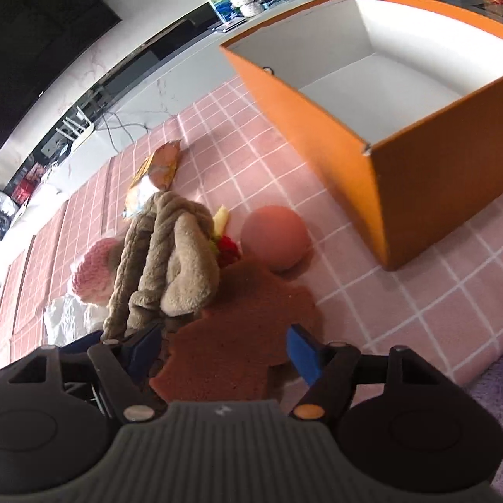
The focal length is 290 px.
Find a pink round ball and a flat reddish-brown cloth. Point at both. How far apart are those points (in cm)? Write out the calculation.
Pink round ball: at (276, 236), depth ≈ 22.4 cm
Flat reddish-brown cloth: at (245, 329), depth ≈ 20.3 cm
Difference in the image plane ≈ 7.2 cm
Depth difference = 22.4 − 20.3 = 2.1 cm
Distance = √(difference in the image plane² + depth difference²) = √(7.2² + 2.1²) = 7.5 cm
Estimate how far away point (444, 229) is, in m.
0.163
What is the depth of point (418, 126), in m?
0.094
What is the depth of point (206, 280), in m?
0.170
